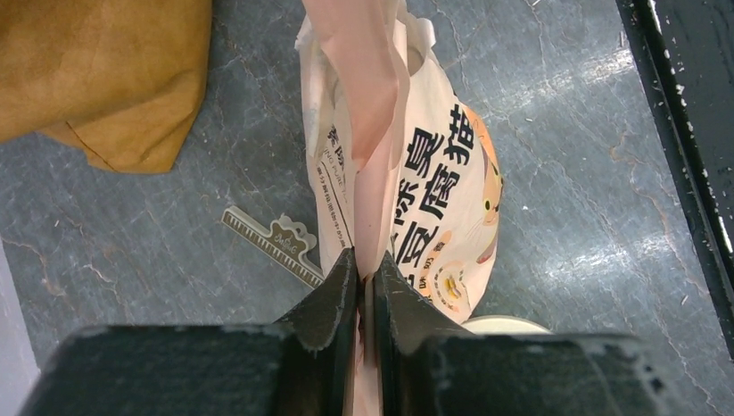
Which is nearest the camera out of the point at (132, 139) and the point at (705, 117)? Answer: the point at (705, 117)
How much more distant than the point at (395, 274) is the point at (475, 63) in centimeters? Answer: about 24.0 cm
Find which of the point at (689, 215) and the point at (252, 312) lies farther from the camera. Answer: the point at (252, 312)
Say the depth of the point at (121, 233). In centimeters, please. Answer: about 42.9 cm
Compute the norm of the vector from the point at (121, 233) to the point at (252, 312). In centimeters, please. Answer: about 17.6 cm
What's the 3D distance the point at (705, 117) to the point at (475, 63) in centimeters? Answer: about 19.8 cm
